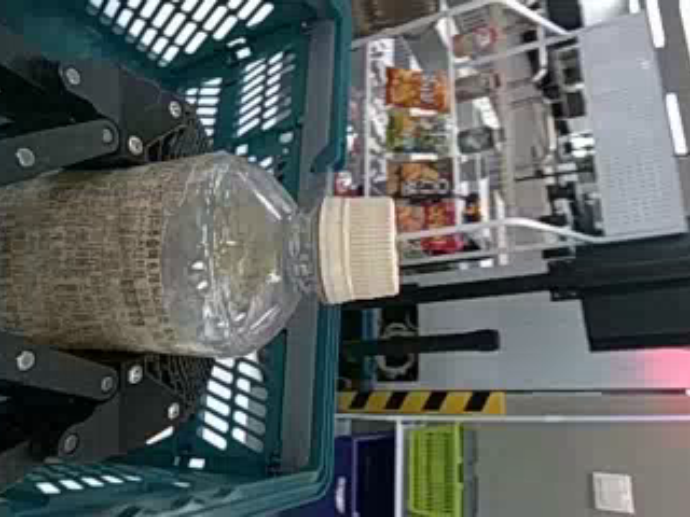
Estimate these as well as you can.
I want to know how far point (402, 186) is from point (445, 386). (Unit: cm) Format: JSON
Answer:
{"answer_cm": 102.2}
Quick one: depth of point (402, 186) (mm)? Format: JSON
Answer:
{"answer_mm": 1512}
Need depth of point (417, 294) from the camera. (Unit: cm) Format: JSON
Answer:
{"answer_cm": 139.5}
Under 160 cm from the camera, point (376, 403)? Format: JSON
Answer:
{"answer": false}
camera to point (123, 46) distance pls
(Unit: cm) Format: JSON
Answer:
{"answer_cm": 51.5}
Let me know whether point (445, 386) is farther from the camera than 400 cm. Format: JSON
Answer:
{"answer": false}
